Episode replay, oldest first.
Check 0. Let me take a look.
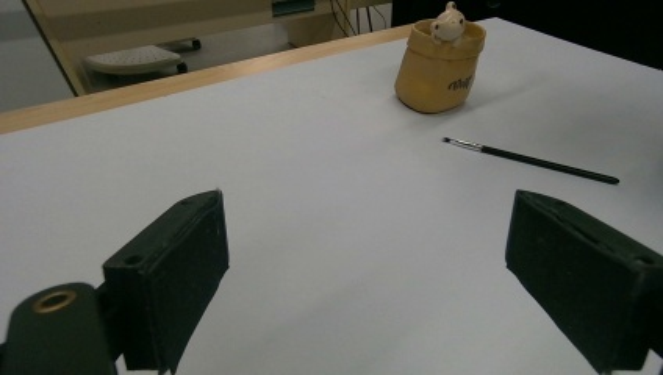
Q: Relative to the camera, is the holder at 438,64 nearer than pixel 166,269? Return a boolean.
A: False
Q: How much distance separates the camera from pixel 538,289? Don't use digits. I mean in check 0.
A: Eight centimetres.
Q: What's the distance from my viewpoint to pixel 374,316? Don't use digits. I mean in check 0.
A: Twenty centimetres.
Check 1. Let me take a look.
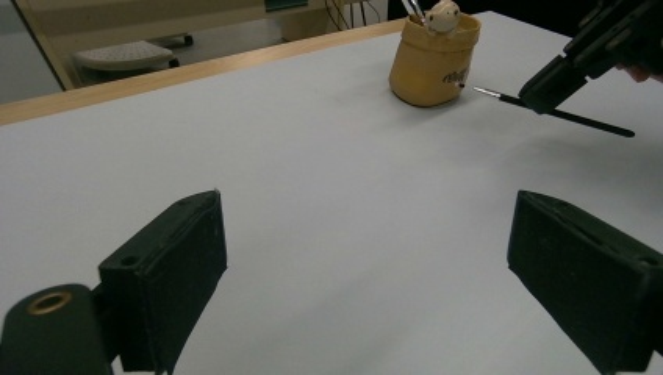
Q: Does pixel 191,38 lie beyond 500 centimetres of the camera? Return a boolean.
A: False
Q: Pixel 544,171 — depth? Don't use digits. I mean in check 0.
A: Thirty centimetres.
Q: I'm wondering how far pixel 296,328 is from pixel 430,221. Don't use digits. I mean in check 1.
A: Twelve centimetres.
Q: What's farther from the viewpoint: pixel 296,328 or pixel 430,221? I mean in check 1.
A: Pixel 430,221.
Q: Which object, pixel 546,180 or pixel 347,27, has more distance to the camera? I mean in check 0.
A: Pixel 347,27.
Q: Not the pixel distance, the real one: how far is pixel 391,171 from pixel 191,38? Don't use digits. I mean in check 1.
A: Two hundred twenty centimetres.
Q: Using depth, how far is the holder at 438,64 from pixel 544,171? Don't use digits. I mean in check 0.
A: Fourteen centimetres.
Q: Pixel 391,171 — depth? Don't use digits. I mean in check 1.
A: Twenty-nine centimetres.
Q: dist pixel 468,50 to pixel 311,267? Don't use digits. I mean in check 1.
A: Twenty-seven centimetres.
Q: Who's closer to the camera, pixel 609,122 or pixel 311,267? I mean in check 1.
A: Pixel 311,267.
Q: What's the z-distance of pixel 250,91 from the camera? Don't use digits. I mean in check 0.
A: Forty centimetres.
